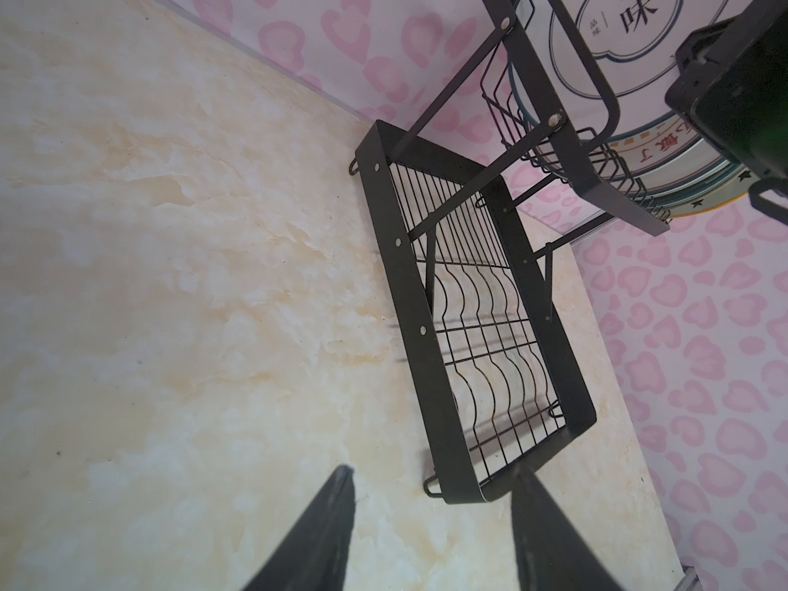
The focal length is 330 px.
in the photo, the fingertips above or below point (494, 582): above
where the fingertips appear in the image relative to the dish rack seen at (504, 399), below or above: below
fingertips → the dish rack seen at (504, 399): 0.388 meters
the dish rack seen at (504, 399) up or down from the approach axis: down
